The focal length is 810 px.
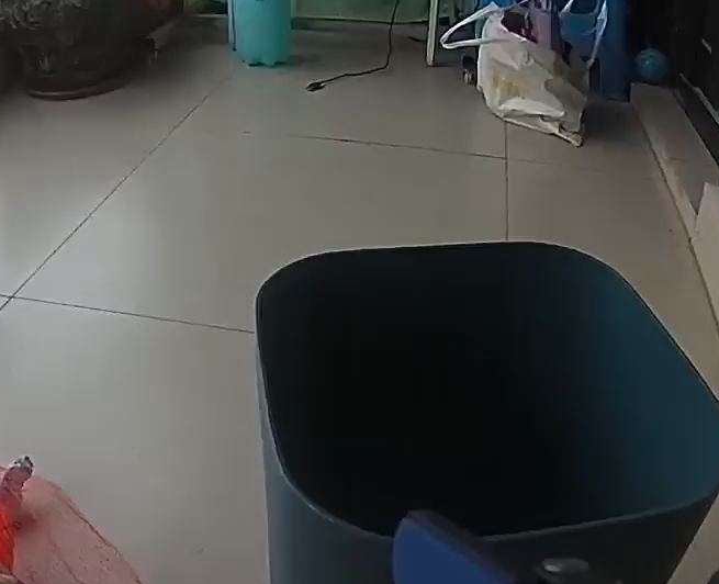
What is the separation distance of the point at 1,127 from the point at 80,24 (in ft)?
0.94

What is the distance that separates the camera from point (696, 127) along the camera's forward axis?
1.48 m

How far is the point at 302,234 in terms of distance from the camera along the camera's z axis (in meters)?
1.12

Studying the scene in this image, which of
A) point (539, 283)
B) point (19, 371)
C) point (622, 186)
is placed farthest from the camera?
point (622, 186)

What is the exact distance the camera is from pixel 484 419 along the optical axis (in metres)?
0.53

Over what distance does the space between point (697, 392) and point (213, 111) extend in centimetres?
126.6

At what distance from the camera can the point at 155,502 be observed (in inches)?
27.06

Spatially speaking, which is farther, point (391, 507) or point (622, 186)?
point (622, 186)

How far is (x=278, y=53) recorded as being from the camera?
1780 mm

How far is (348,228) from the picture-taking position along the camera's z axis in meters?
1.14

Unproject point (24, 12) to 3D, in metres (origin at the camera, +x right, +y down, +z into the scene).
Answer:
(-0.658, -0.584, 1.499)

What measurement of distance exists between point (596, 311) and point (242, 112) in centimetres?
114.4

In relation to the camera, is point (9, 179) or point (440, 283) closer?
point (440, 283)

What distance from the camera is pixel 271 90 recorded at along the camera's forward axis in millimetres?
1620

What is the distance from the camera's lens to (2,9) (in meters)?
1.51

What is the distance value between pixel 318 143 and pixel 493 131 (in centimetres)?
33.8

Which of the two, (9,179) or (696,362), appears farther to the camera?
(9,179)

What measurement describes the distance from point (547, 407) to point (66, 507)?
16.60 inches

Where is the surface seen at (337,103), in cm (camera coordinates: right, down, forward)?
(-3.4, -36.5, 157.0)

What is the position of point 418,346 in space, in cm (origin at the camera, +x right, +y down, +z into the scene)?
(3.8, 3.3, 51.0)

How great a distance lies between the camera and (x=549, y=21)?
1416mm

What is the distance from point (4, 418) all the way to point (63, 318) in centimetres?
18.2

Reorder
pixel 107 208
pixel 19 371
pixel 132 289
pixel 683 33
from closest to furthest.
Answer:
pixel 19 371 → pixel 132 289 → pixel 107 208 → pixel 683 33
